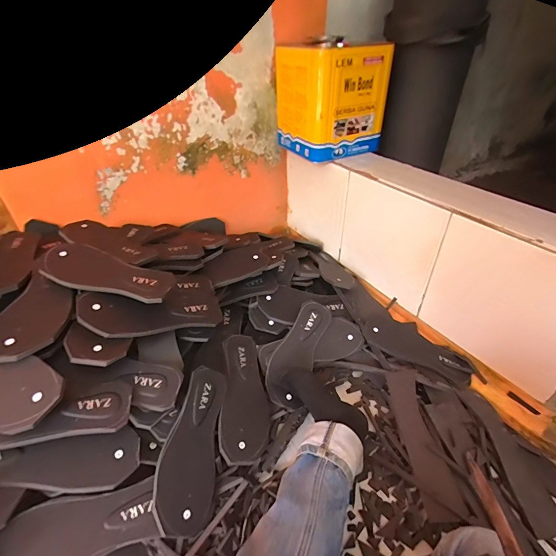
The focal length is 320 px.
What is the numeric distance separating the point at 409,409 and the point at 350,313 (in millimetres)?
251

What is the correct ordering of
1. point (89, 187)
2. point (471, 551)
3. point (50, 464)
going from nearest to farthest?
point (471, 551) → point (50, 464) → point (89, 187)

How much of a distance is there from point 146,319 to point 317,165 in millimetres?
652

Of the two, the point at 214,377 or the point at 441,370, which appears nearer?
the point at 214,377

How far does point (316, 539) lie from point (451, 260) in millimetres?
577

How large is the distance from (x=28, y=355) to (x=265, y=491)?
0.443m

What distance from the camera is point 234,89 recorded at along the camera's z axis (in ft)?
2.858

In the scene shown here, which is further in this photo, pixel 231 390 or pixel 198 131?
pixel 198 131

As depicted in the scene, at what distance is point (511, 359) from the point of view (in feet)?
2.172

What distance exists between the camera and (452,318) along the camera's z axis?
75.1 cm

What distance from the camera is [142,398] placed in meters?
0.532

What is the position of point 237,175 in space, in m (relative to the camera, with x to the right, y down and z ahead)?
(-0.128, -0.323, 1.007)

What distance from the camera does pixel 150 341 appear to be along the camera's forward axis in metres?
0.606

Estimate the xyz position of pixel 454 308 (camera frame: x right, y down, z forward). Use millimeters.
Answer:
(408, 70, 743)

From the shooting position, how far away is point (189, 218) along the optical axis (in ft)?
3.223

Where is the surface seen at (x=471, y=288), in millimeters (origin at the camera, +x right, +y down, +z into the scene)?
(420, 23, 695)

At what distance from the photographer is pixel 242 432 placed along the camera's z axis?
23.09 inches

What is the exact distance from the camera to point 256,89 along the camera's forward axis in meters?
0.907

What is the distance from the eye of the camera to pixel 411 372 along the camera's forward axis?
704 millimetres

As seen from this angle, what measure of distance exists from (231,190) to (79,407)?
73.4cm

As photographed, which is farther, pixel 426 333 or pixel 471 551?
pixel 426 333

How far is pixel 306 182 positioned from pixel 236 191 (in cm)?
22.8

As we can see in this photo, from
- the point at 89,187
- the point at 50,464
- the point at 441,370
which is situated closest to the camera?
the point at 50,464
